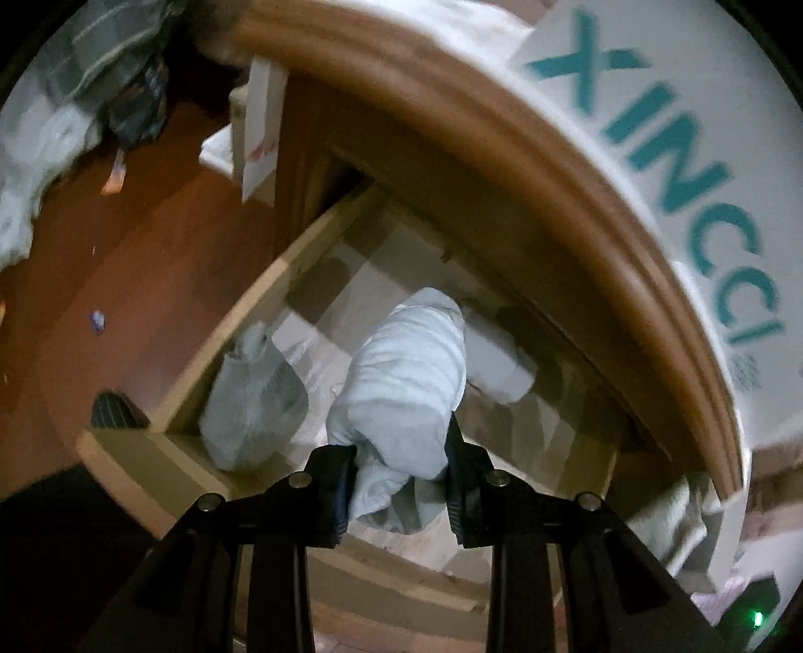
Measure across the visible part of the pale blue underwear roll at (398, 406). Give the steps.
Real size ≈ 3.9 cm
Edges: (337, 396), (450, 416)
Size in the image = sqrt((450 - 337)^2 + (416 - 396)^2) = 115 px
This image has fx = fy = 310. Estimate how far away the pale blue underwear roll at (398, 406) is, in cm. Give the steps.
Depth = focal length * real size / size in the image = 310 * 3.9 / 115 = 10.5 cm
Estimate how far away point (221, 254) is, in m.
0.483
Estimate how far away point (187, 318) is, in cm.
43.5
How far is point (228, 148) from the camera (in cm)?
49.2
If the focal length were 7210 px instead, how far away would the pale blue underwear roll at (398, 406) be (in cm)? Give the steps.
Depth = focal length * real size / size in the image = 7210 * 3.9 / 115 = 244.5 cm
